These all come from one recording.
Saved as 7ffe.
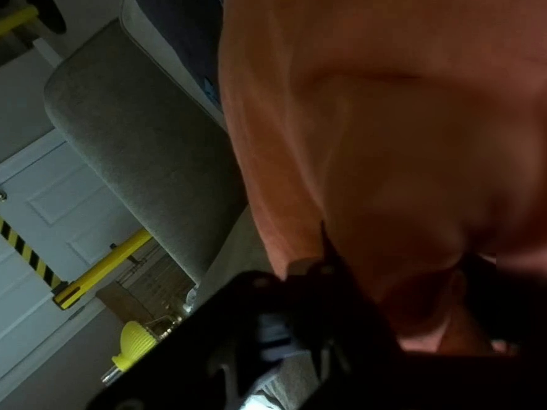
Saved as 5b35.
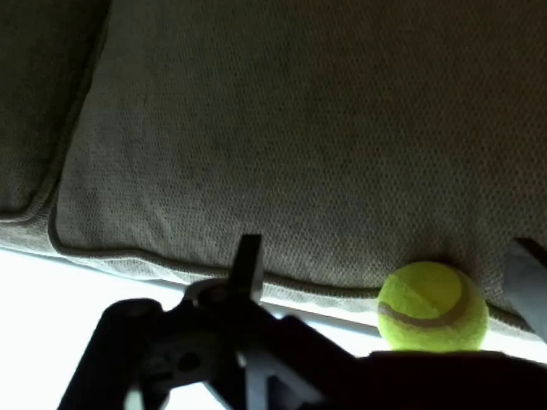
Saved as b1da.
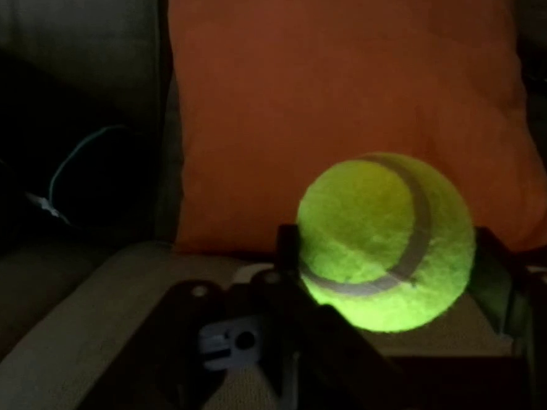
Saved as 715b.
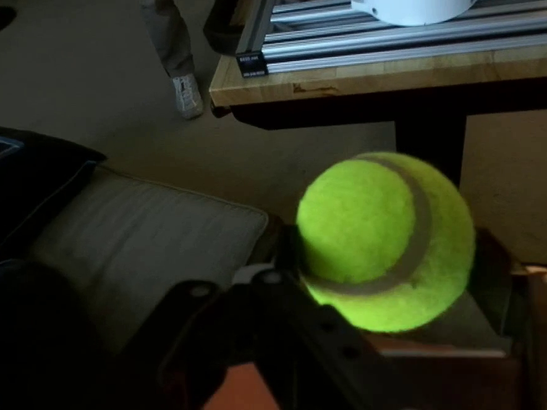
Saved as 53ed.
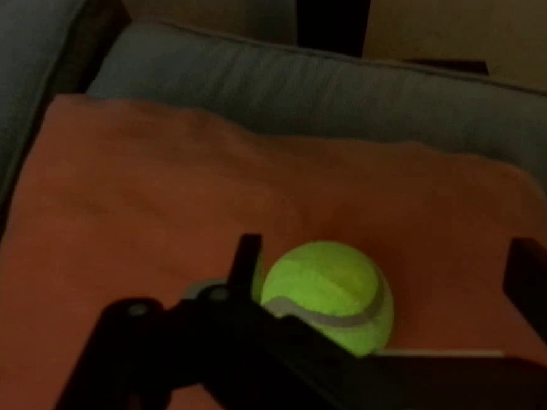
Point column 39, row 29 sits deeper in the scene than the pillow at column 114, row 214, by 23 cm.
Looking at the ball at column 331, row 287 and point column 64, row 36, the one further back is point column 64, row 36.
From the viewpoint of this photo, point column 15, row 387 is 24 cm away.
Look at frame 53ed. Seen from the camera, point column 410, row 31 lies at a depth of 97 cm.
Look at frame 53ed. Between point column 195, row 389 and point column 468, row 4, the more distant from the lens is point column 468, row 4.
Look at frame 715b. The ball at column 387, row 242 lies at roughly 14 cm from the camera.
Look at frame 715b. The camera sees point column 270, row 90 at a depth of 63 cm.
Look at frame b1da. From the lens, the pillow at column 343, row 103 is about 42 cm away.
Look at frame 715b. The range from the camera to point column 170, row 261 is 83 cm.
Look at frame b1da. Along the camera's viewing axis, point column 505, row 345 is 32 cm out.
